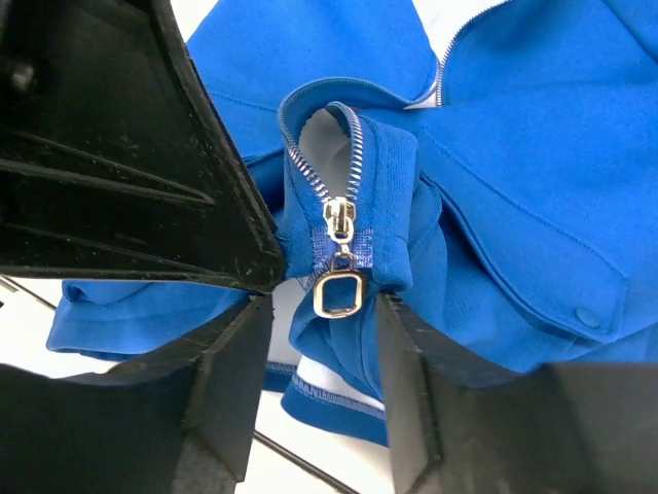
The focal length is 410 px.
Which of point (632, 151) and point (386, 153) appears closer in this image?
point (386, 153)

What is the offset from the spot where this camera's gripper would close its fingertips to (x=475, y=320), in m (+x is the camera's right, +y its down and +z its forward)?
(0.084, 0.025, 0.080)

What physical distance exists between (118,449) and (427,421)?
42mm

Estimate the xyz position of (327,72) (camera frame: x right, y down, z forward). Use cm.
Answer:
(-0.8, -13.2, 30.9)

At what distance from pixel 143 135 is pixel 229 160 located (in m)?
0.021

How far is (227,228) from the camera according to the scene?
0.114m

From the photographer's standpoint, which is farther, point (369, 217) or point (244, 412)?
point (369, 217)

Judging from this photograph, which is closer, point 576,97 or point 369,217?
point 369,217

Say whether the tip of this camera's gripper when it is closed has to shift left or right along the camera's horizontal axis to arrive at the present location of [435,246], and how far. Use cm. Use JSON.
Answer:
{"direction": "right", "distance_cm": 5.3}

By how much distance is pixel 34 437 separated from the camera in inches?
1.48

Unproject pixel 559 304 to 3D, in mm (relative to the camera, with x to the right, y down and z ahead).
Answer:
(137, 37, 248)

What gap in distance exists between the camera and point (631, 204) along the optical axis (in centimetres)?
27.0

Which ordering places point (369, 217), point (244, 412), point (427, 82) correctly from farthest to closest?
point (427, 82), point (369, 217), point (244, 412)

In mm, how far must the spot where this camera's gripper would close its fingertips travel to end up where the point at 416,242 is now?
59

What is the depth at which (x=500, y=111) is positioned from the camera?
292 millimetres

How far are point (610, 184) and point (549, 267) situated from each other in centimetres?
8.1

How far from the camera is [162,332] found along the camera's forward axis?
20.3cm

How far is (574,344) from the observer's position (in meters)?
0.251

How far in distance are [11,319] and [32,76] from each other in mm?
328

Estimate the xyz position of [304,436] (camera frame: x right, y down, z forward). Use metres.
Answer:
(-0.025, 0.142, 0.296)

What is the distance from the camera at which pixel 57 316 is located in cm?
24.1

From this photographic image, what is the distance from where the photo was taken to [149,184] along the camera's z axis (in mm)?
97

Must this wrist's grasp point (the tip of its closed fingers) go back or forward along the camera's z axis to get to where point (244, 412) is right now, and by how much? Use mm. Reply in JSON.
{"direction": "back", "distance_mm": 46}

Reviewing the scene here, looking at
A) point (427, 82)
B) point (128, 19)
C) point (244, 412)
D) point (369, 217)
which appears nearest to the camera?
point (128, 19)

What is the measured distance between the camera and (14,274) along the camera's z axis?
83 mm

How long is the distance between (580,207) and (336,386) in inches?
7.91

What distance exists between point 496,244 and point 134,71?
0.220m
